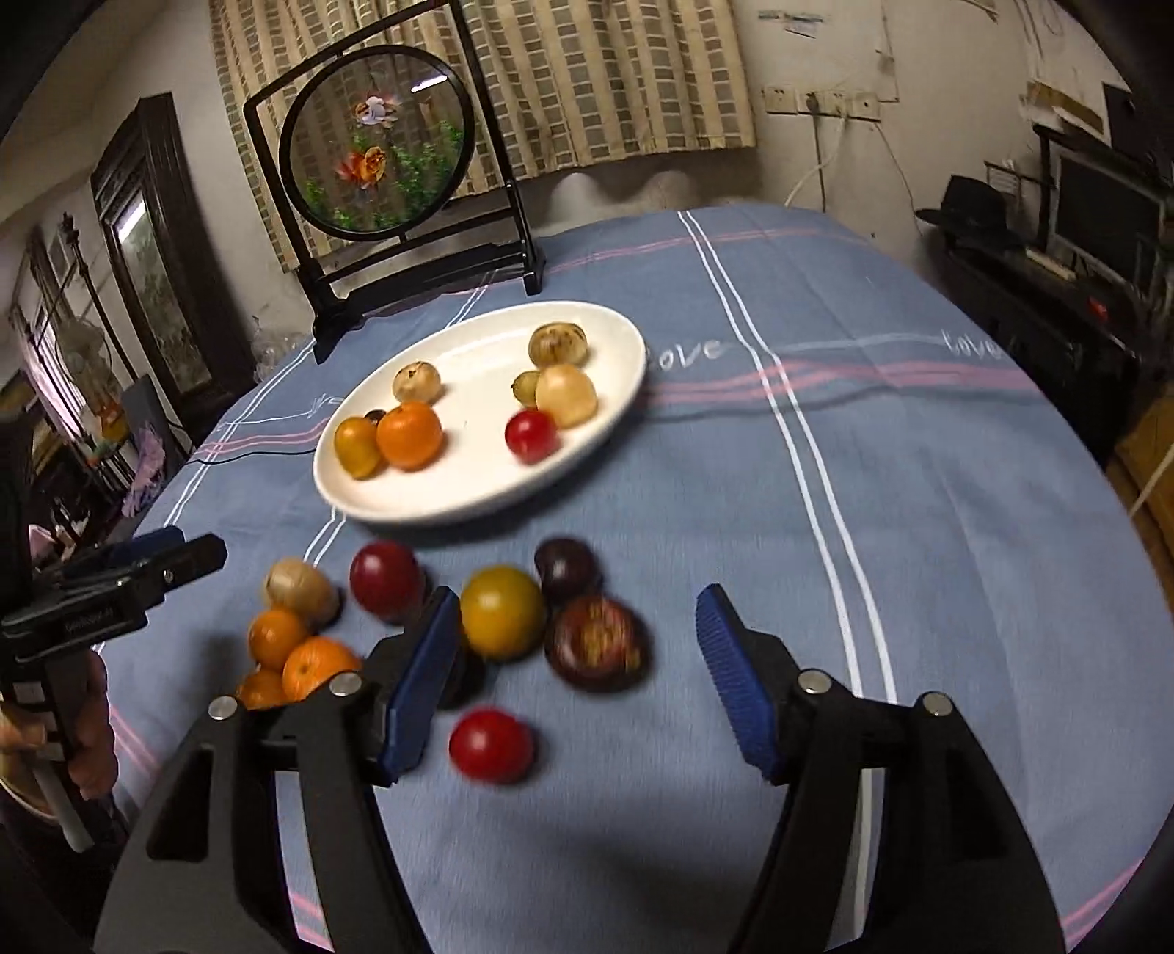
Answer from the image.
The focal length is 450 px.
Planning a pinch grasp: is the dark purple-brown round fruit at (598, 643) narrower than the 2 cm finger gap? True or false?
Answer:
False.
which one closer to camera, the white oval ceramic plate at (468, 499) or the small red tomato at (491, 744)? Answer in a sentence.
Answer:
Depth-wise, of the white oval ceramic plate at (468, 499) and the small red tomato at (491, 744), the nearer is the small red tomato.
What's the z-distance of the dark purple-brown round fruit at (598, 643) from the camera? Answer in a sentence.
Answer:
In this image, the depth of the dark purple-brown round fruit at (598, 643) is roughly 163 mm.
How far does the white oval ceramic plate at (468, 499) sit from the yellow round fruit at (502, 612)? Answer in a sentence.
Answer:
The actual distance between the yellow round fruit at (502, 612) and the white oval ceramic plate at (468, 499) is close to 68 mm.
